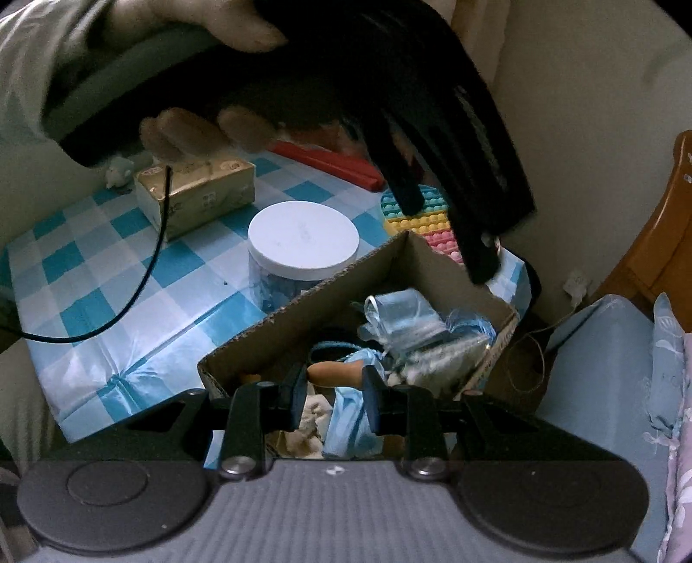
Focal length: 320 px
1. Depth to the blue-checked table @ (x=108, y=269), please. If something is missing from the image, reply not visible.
30cm
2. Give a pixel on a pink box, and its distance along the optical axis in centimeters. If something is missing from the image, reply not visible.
not visible
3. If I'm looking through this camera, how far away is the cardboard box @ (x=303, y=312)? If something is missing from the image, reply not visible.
24cm
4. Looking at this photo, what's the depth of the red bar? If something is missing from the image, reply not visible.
51cm
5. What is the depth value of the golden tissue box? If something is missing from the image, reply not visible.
33cm
